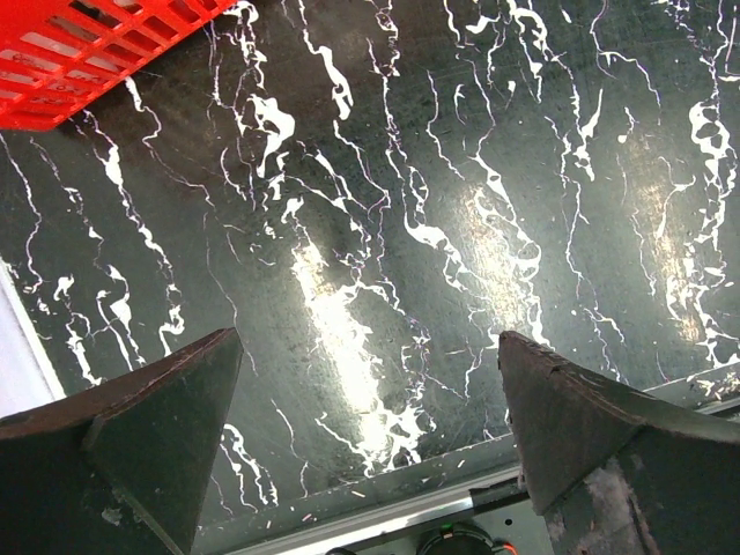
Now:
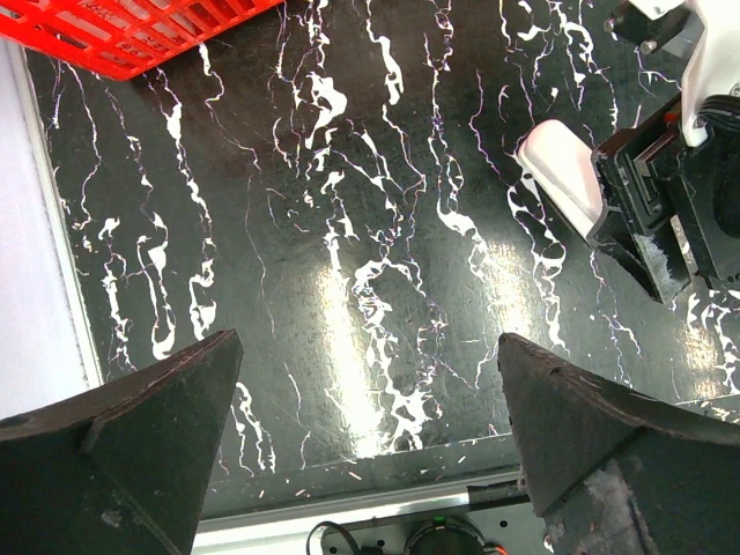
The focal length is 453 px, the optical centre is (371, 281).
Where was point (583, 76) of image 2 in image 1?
[539, 66]
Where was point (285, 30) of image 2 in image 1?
[216, 52]
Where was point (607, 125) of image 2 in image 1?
[569, 114]
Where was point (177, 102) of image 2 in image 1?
[112, 144]
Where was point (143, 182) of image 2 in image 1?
[91, 234]
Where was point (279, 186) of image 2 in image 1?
[236, 221]
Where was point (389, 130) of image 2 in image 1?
[343, 147]
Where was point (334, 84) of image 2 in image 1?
[279, 105]
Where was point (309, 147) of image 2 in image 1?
[261, 176]
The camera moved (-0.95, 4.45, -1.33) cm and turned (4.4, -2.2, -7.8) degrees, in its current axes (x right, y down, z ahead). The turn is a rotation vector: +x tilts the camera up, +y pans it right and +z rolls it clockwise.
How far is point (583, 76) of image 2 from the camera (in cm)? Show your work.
Match in image 1: (539, 66)
Lens distortion: small
Without the rotation = (539, 66) rotated by (-4.4, 2.2, 7.8) degrees = (579, 129)
Shift in y = 129 - 76 = 53 px
Pixels from centre = 129 - 281 = -152 px
Depth = (focal length * move down - pixels from centre * move ahead) / shift = (453 * 4.45 - (-152) * (-1.33)) / 53 = (2015.85 - 202.16) / 53 = 1813.69 / 53 = 34.2 cm
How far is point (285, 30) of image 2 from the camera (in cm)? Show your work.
Match in image 1: (216, 52)
Lens distortion: small
Without the rotation = (216, 52) rotated by (-4.4, 2.2, 7.8) degrees = (269, 80)
Shift in y = 80 - 30 = 50 px
Pixels from centre = 80 - 281 = -201 px
Depth = (focal length * move down - pixels from centre * move ahead) / shift = (453 * 4.45 - (-201) * (-1.33)) / 50 = (2015.85 - 267.33) / 50 = 1748.52 / 50 = 35.0 cm
